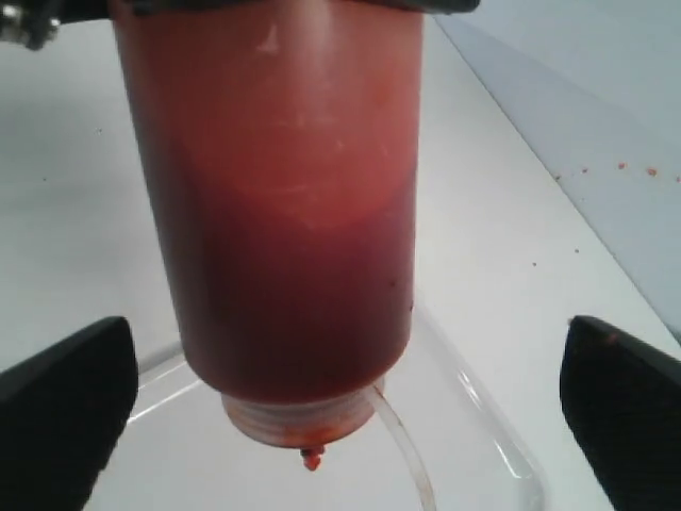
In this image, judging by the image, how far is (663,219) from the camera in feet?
1.316

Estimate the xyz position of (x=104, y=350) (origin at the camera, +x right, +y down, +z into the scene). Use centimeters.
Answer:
(-4.8, 2.4, 10.7)

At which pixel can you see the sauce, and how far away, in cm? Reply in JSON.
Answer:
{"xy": [298, 318], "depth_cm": 9.6}

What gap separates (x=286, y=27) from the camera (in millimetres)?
76

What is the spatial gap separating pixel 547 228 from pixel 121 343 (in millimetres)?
426

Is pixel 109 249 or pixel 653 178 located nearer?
pixel 109 249

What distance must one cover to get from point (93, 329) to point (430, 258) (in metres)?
0.325

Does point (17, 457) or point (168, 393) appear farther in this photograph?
point (168, 393)

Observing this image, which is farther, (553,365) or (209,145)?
(553,365)

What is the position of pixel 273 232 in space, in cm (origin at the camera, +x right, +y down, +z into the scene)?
(-1.1, 0.0, 8.7)

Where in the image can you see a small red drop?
[311, 461]

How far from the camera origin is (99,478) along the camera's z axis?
26.9 cm

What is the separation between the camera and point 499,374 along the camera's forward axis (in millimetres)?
378

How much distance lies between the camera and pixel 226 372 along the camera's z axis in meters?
0.103

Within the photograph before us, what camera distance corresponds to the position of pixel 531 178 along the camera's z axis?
496 millimetres

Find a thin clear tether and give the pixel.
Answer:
(407, 447)

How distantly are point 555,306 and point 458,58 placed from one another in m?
0.274

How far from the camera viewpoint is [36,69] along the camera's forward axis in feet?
1.219

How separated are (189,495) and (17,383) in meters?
0.224

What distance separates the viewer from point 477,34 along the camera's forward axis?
19.18 inches
